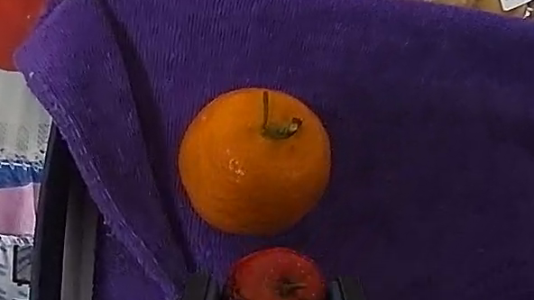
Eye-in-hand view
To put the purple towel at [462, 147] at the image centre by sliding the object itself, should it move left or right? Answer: left
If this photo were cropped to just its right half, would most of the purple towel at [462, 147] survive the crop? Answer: yes
